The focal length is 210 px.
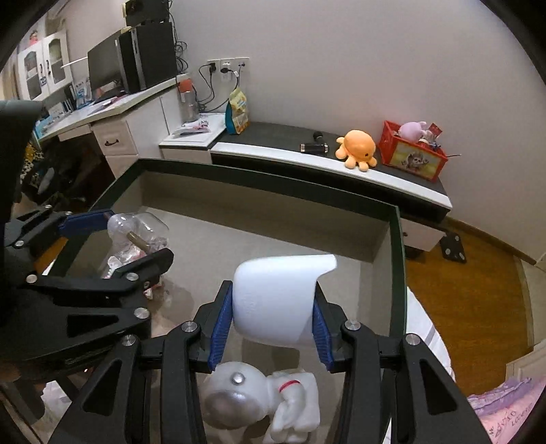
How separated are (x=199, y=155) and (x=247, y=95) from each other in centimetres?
44.4

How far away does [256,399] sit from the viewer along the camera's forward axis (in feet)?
0.28

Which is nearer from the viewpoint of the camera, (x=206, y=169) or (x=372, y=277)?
(x=372, y=277)

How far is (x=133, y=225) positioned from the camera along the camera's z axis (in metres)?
0.13

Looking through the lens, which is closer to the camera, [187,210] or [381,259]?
[381,259]

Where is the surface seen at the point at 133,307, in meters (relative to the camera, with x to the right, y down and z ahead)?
(-0.061, 0.033, 0.076)

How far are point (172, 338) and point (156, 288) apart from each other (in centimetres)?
11.9

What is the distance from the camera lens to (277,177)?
17.6 centimetres

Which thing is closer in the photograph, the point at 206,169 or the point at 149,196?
the point at 206,169

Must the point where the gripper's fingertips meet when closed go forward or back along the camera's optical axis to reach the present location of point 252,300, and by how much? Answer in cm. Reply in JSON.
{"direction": "back", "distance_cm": 2.7}

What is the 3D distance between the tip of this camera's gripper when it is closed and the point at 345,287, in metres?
0.08

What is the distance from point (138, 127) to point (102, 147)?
277 millimetres

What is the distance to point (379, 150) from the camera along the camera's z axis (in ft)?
3.02

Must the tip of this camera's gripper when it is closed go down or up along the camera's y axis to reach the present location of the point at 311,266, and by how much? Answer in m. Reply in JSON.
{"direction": "up", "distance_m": 0.021}

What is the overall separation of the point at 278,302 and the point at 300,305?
0.01 m

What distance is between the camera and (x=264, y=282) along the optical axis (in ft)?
0.33

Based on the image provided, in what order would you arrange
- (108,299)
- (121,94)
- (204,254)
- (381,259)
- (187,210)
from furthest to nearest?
(121,94)
(187,210)
(204,254)
(381,259)
(108,299)

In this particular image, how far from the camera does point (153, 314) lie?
149 millimetres

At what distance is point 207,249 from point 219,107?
1.15 metres

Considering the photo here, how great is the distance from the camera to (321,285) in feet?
0.56

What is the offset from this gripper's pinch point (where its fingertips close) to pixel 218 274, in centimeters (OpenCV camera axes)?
(-4.5, -0.3, 4.7)

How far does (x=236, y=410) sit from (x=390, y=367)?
3.11 inches

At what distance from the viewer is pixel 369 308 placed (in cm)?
14.9

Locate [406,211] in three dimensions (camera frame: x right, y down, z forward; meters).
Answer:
(0.633, -0.105, 0.816)

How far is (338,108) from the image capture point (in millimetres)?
890

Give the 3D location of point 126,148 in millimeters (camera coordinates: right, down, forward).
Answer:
(-659, -401, 751)

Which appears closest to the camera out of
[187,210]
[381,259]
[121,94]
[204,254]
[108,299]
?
[108,299]
